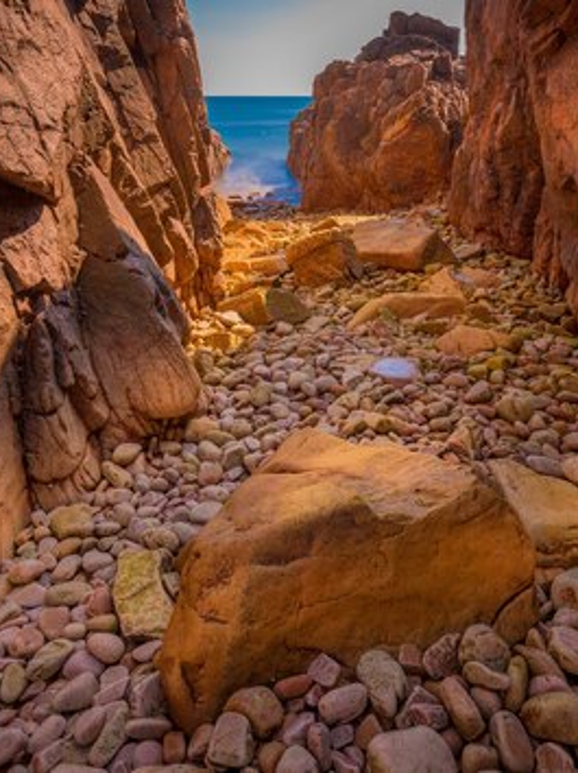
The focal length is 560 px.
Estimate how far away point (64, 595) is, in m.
2.660
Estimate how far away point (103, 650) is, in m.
2.379
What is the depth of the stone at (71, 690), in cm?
217.0
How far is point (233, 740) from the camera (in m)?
1.857
